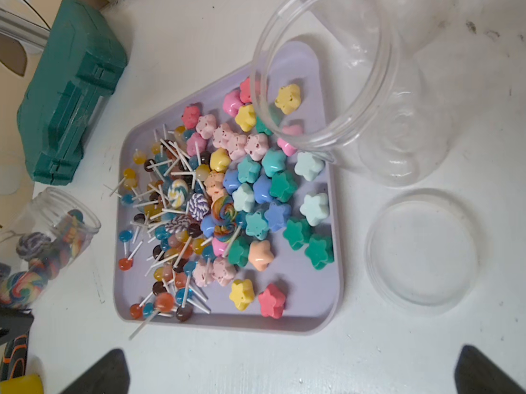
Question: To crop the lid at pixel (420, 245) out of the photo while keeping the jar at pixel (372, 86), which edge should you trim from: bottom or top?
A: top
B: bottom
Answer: B

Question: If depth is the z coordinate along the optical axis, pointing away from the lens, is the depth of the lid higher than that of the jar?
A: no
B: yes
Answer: B

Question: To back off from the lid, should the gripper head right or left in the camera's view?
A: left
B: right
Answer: A

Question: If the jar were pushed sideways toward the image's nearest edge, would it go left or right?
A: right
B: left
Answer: A

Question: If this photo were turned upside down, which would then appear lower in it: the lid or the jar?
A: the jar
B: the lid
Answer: A

